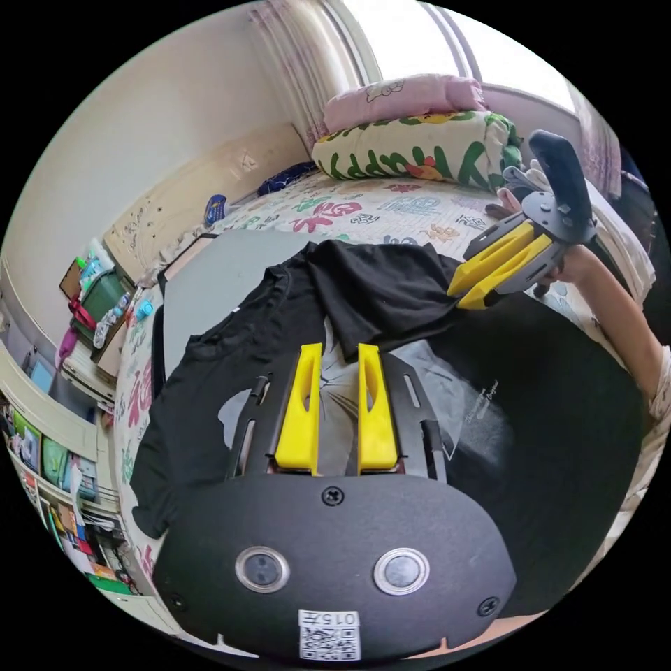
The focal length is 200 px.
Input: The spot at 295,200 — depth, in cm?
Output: 97.9
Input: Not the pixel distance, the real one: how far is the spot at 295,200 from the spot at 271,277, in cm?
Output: 86.9
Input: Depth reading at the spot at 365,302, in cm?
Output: 30.4
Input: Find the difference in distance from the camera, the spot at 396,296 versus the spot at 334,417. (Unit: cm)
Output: 6.5
